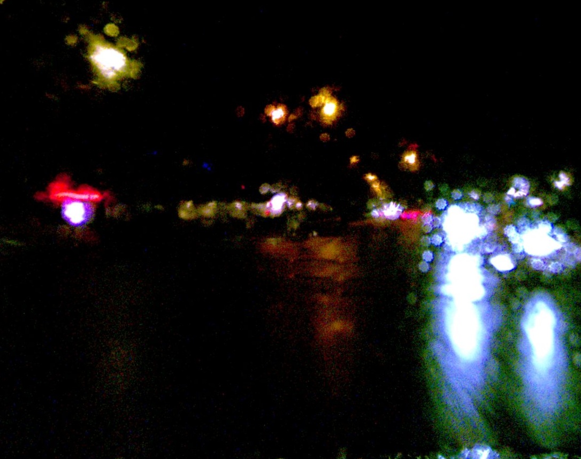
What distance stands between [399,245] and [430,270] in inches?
307

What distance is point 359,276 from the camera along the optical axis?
11.0 metres

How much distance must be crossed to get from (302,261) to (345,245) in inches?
208

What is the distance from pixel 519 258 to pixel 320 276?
431 cm

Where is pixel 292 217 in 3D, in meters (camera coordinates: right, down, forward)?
(0.56, -0.76, 30.17)

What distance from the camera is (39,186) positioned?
57364 millimetres

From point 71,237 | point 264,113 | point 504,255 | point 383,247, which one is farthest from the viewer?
point 264,113

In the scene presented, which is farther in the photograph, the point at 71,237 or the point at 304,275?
the point at 71,237

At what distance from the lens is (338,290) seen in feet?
28.3

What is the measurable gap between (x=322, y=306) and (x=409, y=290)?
1574 mm

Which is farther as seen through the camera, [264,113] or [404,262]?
[264,113]

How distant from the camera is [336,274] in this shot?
34.9ft

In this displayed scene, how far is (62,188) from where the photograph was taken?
5536cm

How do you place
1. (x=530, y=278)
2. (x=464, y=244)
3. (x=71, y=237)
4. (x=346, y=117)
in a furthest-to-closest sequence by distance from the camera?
(x=346, y=117), (x=71, y=237), (x=464, y=244), (x=530, y=278)

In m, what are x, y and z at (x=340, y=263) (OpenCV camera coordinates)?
(1.60, 0.95, 13.60)

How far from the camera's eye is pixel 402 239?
22.8 meters

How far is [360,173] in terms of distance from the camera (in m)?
66.9

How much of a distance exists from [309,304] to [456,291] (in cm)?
250

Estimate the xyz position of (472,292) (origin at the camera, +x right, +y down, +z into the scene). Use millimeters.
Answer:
(3199, 1068, 7992)

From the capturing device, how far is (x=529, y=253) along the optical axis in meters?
8.86

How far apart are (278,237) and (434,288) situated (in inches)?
810

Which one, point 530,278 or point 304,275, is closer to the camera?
point 530,278

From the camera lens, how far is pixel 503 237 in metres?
10.1
